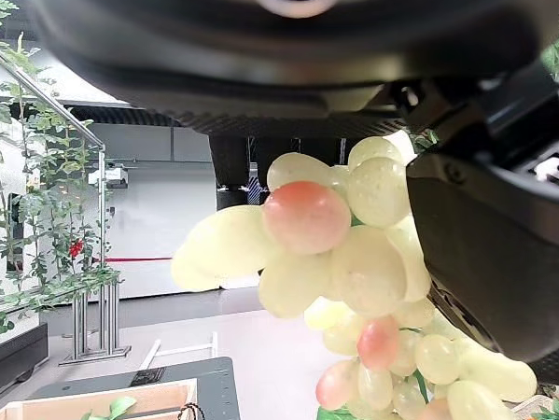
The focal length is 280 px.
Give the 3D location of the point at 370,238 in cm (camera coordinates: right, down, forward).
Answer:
(2.9, 0.9, 9.0)

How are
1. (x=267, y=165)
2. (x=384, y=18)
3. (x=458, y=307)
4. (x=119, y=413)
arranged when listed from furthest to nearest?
(x=119, y=413) > (x=267, y=165) > (x=458, y=307) > (x=384, y=18)

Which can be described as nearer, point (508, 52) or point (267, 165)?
point (508, 52)

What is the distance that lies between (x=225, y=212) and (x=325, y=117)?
0.04m

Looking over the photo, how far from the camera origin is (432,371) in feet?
0.32

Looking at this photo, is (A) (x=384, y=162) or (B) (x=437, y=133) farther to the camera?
(A) (x=384, y=162)

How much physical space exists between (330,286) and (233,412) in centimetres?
90.1

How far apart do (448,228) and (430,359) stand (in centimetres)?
6.1

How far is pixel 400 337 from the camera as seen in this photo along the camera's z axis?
0.350 ft

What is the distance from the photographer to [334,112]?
6.4 centimetres

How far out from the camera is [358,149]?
0.10 meters

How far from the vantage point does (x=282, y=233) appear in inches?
3.33

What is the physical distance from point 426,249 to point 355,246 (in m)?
0.02

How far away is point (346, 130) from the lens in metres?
0.08

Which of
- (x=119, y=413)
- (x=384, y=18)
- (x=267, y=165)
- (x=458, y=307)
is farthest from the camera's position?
(x=119, y=413)

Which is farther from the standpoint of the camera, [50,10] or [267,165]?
[267,165]

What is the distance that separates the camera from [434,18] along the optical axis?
0.141 ft

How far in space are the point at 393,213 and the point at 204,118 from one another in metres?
0.06

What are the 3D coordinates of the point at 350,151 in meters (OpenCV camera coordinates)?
(0.028, -0.023, 0.111)

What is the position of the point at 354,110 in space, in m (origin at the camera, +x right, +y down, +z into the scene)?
(0.017, -0.022, 0.063)

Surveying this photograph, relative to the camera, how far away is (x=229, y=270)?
8.5 centimetres

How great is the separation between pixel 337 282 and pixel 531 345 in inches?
1.90

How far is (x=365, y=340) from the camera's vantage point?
11.0 centimetres
